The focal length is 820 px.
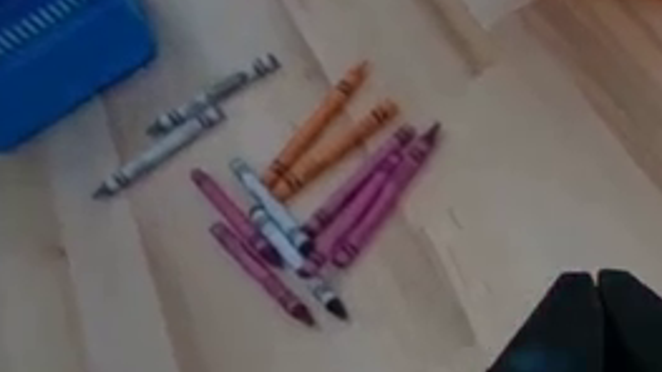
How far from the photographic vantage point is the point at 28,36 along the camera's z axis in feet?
2.10

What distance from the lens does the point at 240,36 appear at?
0.56 metres

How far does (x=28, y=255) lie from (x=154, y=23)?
6.94 inches

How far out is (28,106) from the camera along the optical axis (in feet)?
1.88

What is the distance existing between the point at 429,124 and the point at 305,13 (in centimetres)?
13.8

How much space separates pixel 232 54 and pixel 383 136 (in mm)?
142

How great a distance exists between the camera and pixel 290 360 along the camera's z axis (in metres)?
0.42

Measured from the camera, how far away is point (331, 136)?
47.8 cm

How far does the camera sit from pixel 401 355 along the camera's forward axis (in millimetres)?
390

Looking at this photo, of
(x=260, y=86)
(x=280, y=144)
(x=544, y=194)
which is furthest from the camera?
(x=260, y=86)

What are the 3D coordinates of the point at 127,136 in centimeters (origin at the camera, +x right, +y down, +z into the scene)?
(-12.4, -3.1, 55.5)

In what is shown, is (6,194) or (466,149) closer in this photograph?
(466,149)

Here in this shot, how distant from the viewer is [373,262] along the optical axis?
42.3 cm

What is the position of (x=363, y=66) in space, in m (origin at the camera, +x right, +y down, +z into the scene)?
(0.021, -0.071, 0.494)

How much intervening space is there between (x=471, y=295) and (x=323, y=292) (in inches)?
3.02

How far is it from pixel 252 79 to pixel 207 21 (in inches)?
2.99

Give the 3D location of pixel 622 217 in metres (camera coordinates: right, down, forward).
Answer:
(0.138, 0.015, 0.372)

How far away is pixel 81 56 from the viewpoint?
1.839ft

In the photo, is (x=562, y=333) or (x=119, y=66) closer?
(x=562, y=333)

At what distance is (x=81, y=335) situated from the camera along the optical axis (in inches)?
19.16

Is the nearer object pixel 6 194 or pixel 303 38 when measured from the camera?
pixel 303 38

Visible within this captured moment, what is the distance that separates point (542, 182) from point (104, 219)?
267 millimetres

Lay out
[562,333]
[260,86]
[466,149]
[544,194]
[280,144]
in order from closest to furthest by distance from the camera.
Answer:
[562,333], [544,194], [466,149], [280,144], [260,86]
